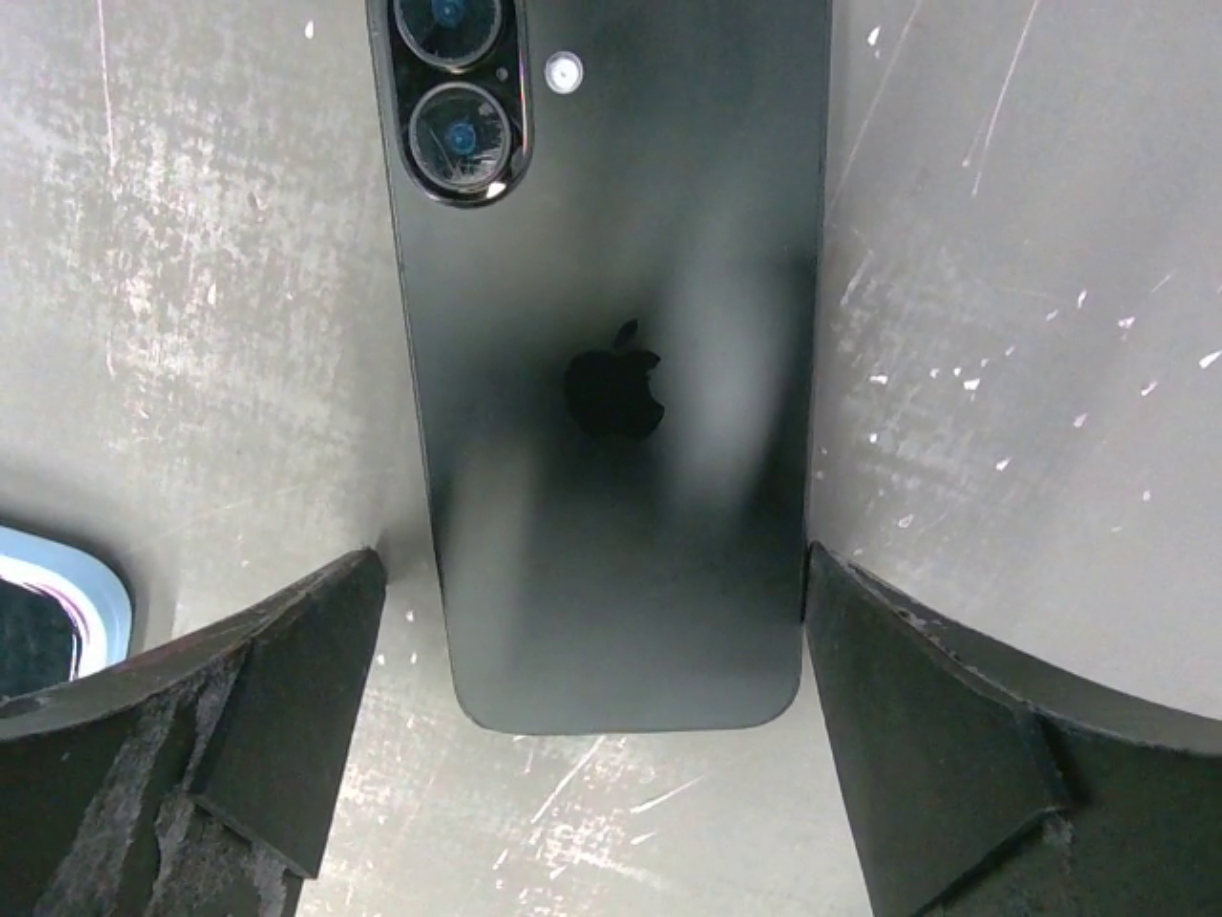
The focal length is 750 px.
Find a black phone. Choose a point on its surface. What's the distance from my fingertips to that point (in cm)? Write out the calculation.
Where the fingertips would meet: pixel (591, 566), depth: about 14.9 cm
Black phone: pixel (604, 163), depth: about 12.1 cm
Forward = object depth - fingertip depth = 12.1 - 14.9 = -2.8 cm
Right of the fingertips: about 0.3 cm
Down from the fingertips: about -6.9 cm
Total distance = sqrt(forward^2 + right^2 + down^2) = sqrt((-2.8)^2 + 0.3^2 + (-6.9)^2) = 7.5 cm
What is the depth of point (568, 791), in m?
0.17
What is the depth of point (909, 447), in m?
0.14
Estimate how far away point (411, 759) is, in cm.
16.8
